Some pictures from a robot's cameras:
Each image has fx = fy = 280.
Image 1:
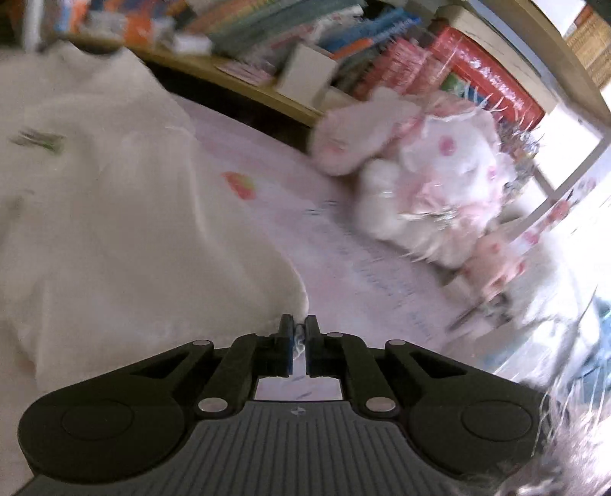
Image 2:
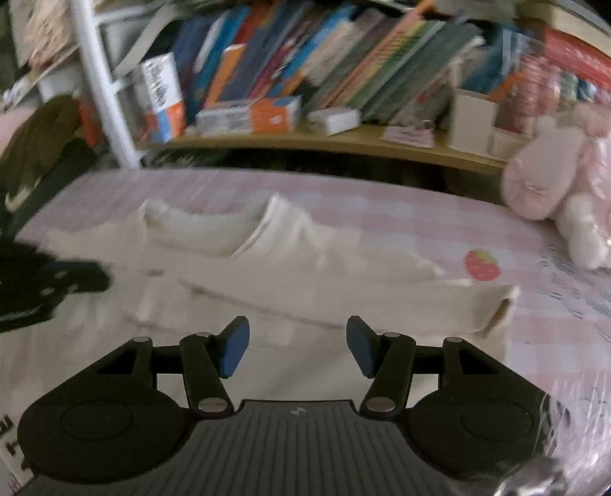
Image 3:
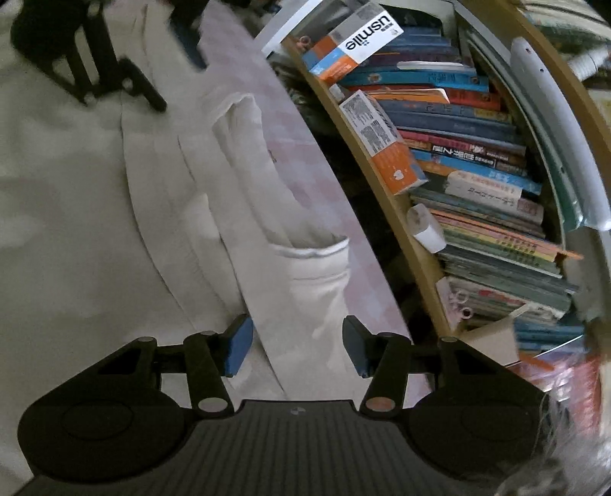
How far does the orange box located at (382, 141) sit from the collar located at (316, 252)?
20.1 centimetres.
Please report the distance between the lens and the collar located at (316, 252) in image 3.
20.2 centimetres.
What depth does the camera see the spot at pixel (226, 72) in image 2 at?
36.1 centimetres.
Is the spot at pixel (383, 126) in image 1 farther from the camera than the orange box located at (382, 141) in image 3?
Nope.
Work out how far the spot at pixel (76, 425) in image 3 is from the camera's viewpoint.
3.9 centimetres.
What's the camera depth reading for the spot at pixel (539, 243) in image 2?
22.0 centimetres.
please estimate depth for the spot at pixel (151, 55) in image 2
34.5 centimetres.
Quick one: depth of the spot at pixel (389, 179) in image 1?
24.7 centimetres.
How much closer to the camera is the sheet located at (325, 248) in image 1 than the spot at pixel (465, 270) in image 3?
7.9 centimetres.
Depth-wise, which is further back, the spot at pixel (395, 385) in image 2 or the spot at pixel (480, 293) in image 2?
The spot at pixel (480, 293) in image 2.
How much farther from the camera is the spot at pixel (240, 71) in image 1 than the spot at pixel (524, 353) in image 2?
16.1 centimetres.
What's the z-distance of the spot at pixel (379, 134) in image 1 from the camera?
25.2 centimetres.
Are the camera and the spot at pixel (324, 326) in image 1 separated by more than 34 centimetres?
Nope.
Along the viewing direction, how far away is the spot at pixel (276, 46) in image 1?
30.7 centimetres.
